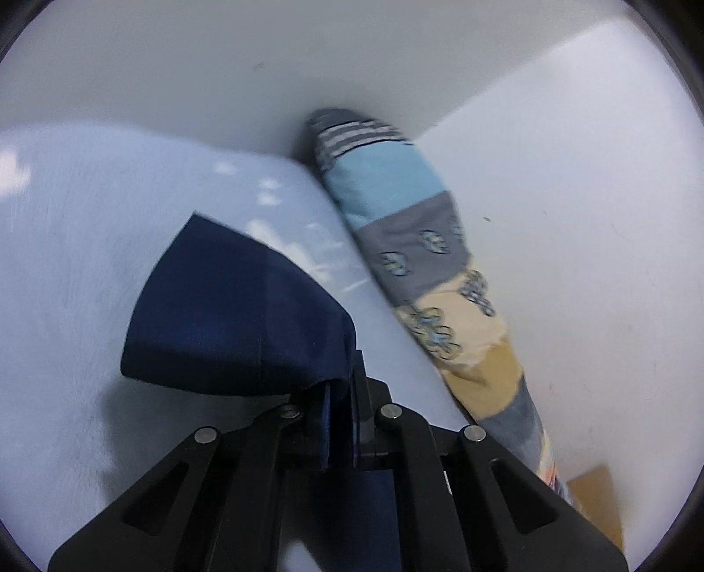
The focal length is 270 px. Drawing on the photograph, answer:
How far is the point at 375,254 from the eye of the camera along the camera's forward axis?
15.86 inches

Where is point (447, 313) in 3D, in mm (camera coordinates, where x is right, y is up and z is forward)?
(168, -40, 394)

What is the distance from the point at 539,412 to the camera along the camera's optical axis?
83.1 cm

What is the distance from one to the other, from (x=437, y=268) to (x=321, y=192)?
0.23m

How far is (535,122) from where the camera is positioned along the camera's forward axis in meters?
0.61

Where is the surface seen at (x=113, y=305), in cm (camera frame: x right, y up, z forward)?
(-12.3, -1.0, 11.0)

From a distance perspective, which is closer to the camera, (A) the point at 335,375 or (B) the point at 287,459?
(B) the point at 287,459

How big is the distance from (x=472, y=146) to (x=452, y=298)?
65.3cm

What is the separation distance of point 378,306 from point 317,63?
1.182ft

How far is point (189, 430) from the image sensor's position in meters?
0.11

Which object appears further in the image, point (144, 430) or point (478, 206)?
point (478, 206)

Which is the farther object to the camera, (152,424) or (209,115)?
(209,115)

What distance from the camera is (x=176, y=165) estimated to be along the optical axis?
203mm

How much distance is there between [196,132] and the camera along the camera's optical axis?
24.9 cm

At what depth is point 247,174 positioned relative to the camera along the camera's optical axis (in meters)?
0.30

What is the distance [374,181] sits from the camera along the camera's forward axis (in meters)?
0.39

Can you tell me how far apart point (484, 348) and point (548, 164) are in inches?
28.82
